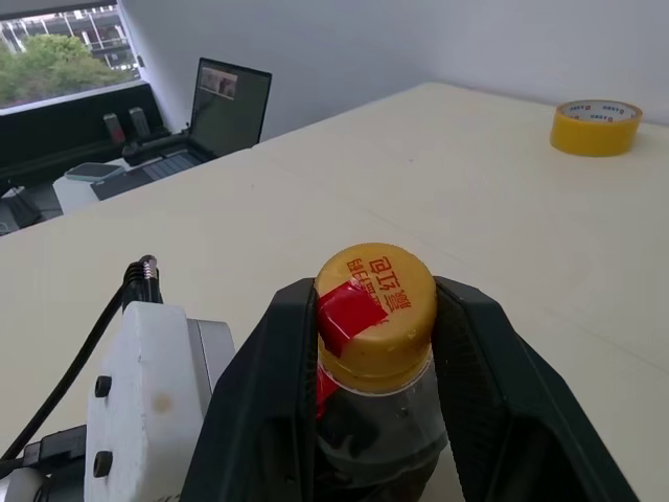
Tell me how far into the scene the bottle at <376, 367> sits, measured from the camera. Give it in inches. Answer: About 3.5 in.
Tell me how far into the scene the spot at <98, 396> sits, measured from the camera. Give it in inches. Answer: About 4.4 in.
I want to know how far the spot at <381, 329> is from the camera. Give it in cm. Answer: About 8.5 cm.
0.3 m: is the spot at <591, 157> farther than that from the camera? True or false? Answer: True.
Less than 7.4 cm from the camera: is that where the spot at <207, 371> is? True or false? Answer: False.
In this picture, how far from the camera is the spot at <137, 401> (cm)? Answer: About 8.9 cm.
